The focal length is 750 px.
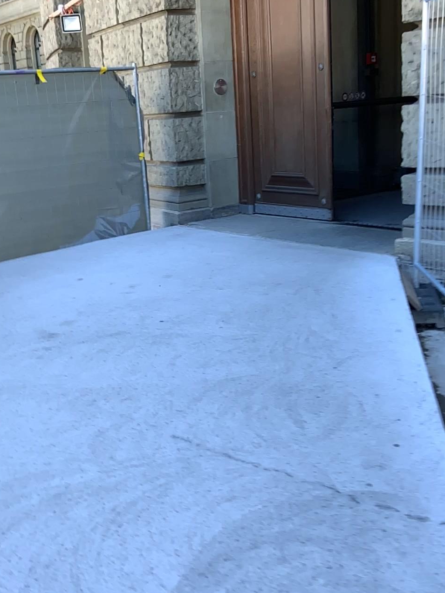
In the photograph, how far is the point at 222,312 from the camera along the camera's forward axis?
15.7 feet

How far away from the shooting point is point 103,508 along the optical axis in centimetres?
273

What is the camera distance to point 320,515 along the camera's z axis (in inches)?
104

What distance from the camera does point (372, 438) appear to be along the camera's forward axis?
3.12 metres

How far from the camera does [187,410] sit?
3.47 meters

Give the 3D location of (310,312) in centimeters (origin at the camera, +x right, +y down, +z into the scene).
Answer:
(54, 10, 466)

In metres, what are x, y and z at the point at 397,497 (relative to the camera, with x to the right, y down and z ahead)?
(0.61, 0.71, 2.71)

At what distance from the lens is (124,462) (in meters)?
3.04

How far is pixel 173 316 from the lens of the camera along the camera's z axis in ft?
15.8

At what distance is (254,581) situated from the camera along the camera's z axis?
2316mm

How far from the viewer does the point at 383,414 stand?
3325 mm
